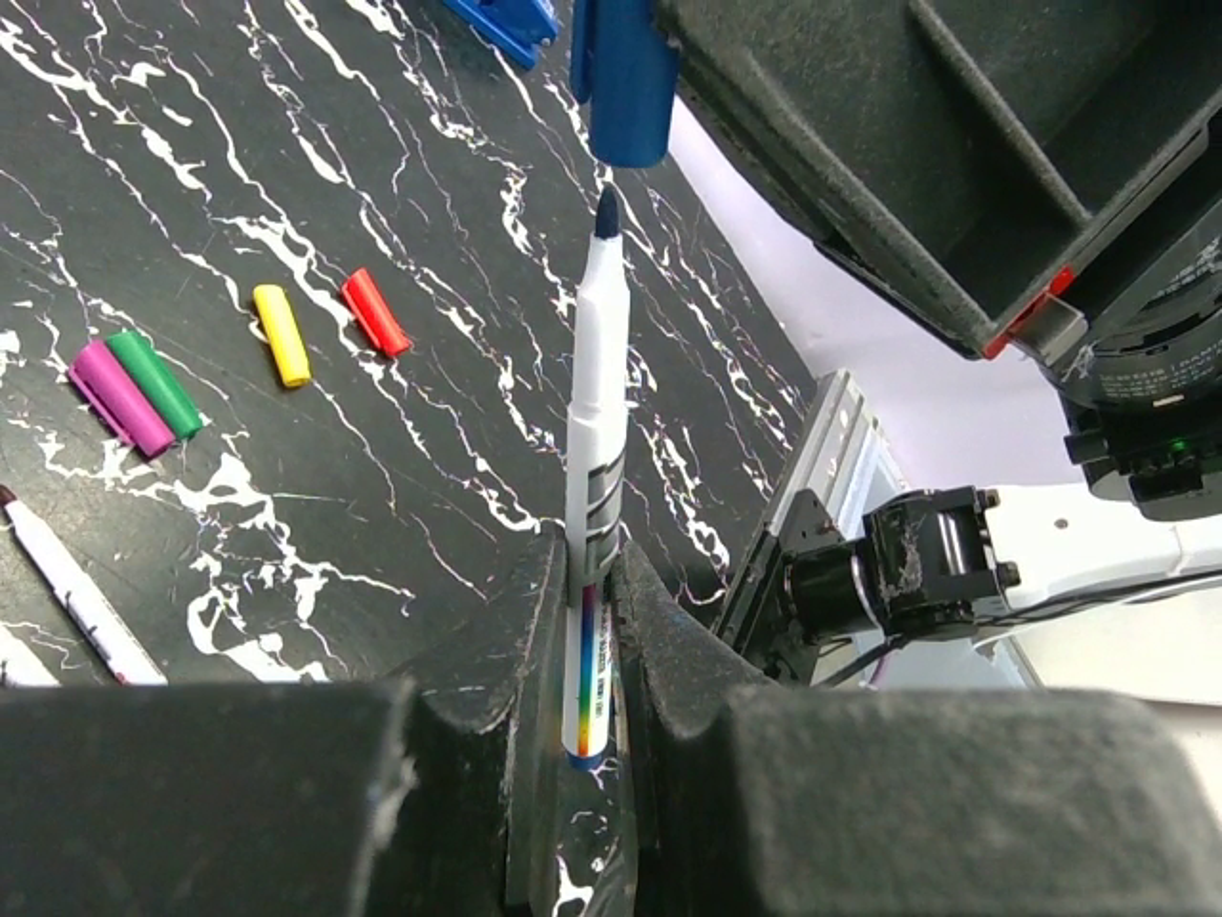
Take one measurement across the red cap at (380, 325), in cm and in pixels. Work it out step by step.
True span ≈ 4.1 cm
Edge pixels: (350, 277), (398, 353)
Span in the image = √((398 − 350)² + (353 − 277)²) = 90 px
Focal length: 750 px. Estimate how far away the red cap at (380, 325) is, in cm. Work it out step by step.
Distance from the camera = focal length × true span ÷ span in the image = 750 × 4.1 ÷ 90 = 34.2 cm
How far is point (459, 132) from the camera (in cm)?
44.5
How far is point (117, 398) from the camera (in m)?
0.255
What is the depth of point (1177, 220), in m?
0.126
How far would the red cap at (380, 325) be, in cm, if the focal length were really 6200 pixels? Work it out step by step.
Distance from the camera = focal length × true span ÷ span in the image = 6200 × 4.1 ÷ 90 = 282.4 cm
